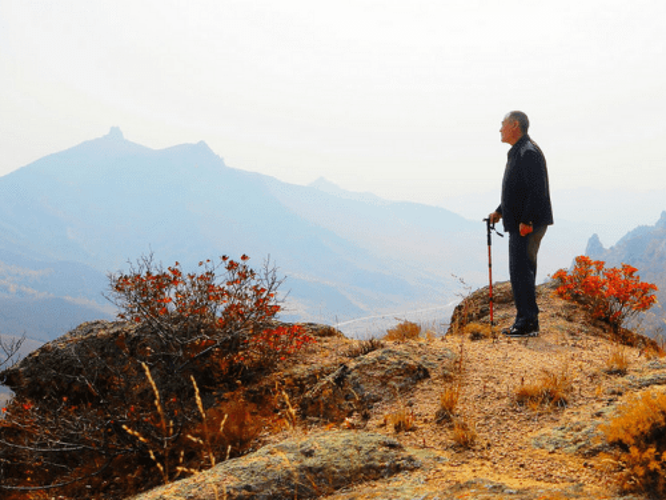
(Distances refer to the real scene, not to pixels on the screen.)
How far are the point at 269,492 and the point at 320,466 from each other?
440 millimetres

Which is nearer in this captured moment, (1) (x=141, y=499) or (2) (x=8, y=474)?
(1) (x=141, y=499)

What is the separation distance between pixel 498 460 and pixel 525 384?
1597 mm

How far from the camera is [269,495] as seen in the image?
10.4ft

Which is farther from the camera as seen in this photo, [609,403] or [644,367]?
[644,367]

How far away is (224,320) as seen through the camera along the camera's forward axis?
6.76 metres

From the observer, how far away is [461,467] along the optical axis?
10.9ft

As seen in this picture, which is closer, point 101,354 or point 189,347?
point 189,347

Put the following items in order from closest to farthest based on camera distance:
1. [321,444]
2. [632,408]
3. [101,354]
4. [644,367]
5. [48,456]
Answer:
[632,408], [321,444], [644,367], [48,456], [101,354]

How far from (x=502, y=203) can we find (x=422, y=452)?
5164 mm

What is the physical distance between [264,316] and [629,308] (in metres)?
7.51

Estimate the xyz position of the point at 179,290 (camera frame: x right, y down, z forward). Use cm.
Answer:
(-249, 65, 705)

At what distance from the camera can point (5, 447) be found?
21.8 feet

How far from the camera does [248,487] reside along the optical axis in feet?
10.5

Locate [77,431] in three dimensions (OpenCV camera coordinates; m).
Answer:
(-2.95, 2.11, 5.09)

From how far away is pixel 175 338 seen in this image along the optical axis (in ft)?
18.4

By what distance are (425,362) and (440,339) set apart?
181 centimetres

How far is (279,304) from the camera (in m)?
7.43

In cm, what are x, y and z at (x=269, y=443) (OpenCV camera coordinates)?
(-65, 199, 444)

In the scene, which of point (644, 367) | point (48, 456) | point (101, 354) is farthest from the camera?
point (101, 354)

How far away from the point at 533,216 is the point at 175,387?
6.10m

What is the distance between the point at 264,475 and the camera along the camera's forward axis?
3.34 m

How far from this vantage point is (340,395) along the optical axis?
534 centimetres
